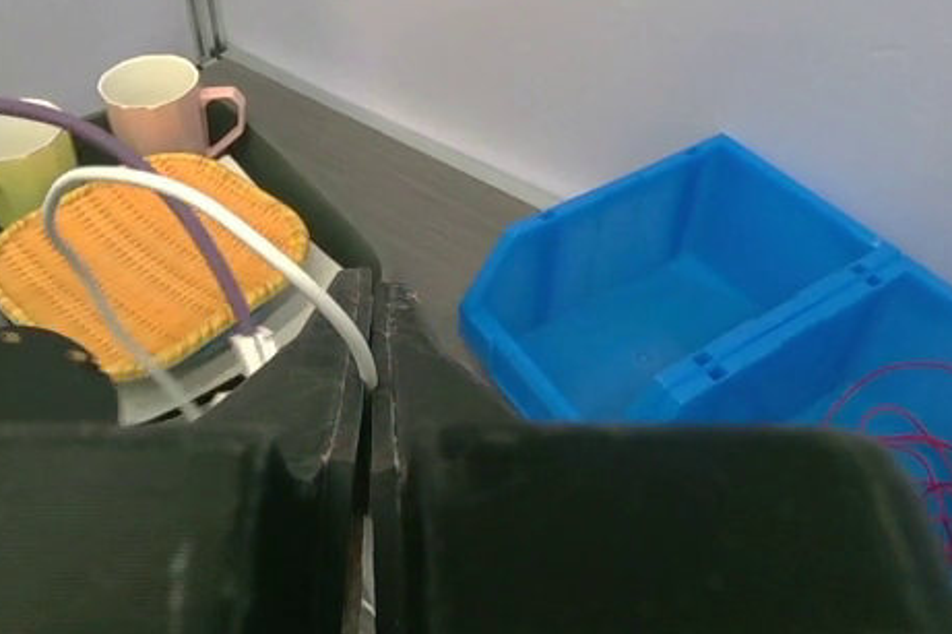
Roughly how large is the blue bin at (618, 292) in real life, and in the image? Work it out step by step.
Actual span ~ 24.8 cm
Edges: (490, 369), (798, 186)
Span in pixels = sqrt((798 - 490)**2 + (369 - 186)**2) = 358 px
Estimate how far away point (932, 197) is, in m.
0.526
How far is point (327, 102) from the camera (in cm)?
86.5
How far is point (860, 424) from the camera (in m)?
0.534
